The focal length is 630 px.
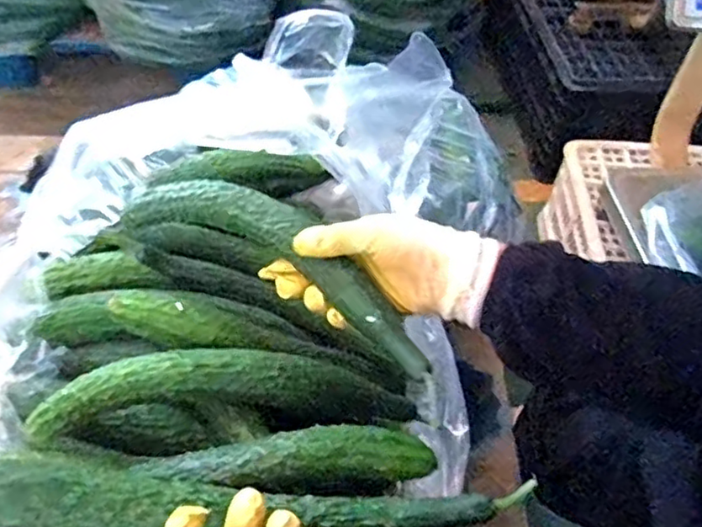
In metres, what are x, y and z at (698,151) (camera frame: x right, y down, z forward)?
(0.617, -0.200, 1.090)

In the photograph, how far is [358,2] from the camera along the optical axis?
1186 millimetres

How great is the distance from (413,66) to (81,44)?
81.4cm

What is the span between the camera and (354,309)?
1.506 ft

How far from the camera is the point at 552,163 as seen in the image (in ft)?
4.170

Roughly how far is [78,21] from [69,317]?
3.052 feet

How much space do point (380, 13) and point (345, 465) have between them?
3.211 ft

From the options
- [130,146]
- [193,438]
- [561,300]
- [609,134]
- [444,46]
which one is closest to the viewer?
[561,300]

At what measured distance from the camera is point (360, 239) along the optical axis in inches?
17.94

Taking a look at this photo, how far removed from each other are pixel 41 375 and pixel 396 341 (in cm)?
30.0

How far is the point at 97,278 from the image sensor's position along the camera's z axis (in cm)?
59.9

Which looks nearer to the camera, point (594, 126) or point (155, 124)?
point (155, 124)

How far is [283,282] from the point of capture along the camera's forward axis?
0.504 m

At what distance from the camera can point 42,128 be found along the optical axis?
4.659ft

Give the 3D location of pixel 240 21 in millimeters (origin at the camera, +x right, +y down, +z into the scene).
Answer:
(-204, -450, 1191)

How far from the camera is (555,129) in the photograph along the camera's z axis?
1.233m

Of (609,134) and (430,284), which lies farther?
(609,134)

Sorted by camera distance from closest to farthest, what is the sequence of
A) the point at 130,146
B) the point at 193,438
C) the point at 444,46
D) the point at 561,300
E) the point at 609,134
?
the point at 561,300
the point at 193,438
the point at 130,146
the point at 609,134
the point at 444,46

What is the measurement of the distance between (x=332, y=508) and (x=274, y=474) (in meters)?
0.053

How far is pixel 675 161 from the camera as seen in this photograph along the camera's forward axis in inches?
39.38

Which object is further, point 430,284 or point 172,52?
point 172,52

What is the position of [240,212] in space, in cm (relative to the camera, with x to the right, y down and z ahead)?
(-8.6, -4.0, 50.1)

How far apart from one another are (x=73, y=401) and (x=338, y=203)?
0.356 m
